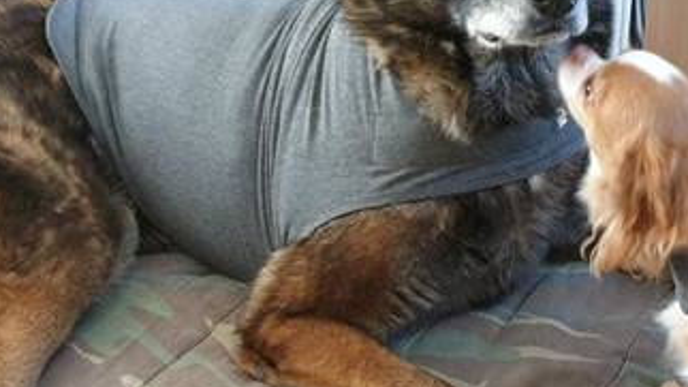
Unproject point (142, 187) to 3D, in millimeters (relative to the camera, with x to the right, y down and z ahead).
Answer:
(-326, -9, 1910)

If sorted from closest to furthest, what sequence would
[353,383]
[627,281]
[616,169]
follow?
1. [616,169]
2. [353,383]
3. [627,281]

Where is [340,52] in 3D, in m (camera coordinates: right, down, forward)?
(0.00, -0.21, 1.72)

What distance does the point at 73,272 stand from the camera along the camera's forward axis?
5.74 ft

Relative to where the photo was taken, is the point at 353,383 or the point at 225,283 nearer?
the point at 353,383

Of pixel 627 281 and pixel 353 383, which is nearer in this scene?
pixel 353 383

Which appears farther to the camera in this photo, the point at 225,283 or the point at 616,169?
the point at 225,283

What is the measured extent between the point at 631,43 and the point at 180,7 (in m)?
1.22

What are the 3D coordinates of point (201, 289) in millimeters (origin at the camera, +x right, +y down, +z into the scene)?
(-227, 156, 1871)

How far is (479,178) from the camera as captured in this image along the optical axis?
1.64 m

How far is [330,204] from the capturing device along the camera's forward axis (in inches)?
65.4

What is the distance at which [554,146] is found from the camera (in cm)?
170

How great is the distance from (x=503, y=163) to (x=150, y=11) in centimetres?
65

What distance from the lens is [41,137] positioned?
6.07 feet

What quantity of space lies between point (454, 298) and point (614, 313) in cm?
27

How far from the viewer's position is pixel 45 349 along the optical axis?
5.53 ft

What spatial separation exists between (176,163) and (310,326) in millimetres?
378

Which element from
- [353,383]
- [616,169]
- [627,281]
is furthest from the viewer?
[627,281]

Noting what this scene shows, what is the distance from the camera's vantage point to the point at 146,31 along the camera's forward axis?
189cm

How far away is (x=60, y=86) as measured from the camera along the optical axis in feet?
6.31

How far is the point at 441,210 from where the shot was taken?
1.65m

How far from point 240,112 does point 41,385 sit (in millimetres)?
497

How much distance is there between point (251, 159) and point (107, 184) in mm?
276
